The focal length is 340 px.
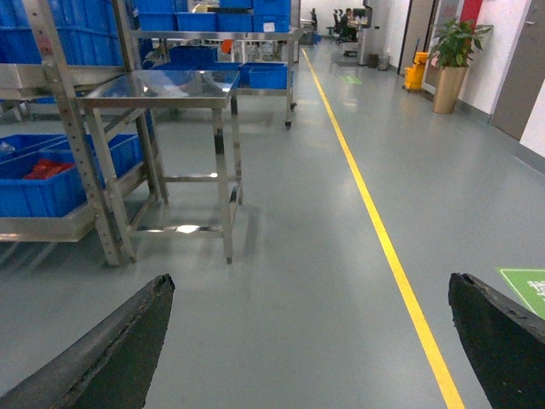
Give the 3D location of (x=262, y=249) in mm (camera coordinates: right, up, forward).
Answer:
(-83, -186, 1738)

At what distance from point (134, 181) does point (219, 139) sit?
0.859 m

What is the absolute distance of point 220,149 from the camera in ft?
4.305

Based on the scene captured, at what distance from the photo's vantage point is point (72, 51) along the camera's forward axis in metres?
1.433

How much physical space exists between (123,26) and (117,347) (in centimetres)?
194.6

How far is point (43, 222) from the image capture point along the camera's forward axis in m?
1.292

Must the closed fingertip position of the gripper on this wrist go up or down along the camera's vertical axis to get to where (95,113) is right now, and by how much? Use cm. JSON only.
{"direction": "up", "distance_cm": 38.9}

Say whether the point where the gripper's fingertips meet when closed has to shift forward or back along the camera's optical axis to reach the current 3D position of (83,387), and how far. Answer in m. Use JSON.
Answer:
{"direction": "back", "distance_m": 0.039}

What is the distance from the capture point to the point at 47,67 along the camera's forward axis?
1.118 m

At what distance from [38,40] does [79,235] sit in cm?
69.6

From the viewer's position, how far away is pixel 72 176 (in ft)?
4.535

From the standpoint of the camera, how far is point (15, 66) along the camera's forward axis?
1.021m

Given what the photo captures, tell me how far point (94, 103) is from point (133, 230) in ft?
1.881

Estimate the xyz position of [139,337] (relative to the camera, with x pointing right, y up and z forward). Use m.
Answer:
(-0.033, -0.029, 0.080)

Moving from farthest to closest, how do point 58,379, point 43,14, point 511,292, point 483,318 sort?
point 511,292
point 43,14
point 483,318
point 58,379

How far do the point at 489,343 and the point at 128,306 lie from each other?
89mm

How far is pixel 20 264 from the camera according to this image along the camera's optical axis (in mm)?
1611

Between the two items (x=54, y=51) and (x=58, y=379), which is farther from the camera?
(x=54, y=51)

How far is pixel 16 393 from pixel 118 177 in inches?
77.08

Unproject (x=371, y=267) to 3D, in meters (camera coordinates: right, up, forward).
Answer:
(0.439, -0.259, 1.626)

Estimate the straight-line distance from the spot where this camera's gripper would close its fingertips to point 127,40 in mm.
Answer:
1936

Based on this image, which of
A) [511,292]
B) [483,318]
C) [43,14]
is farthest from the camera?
[511,292]

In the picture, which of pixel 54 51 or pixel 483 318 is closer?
pixel 483 318

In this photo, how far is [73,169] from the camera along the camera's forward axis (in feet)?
4.571

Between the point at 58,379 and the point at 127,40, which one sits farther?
the point at 127,40

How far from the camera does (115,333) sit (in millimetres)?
74

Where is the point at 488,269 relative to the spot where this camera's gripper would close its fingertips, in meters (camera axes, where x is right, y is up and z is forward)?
(0.987, -0.249, 1.522)
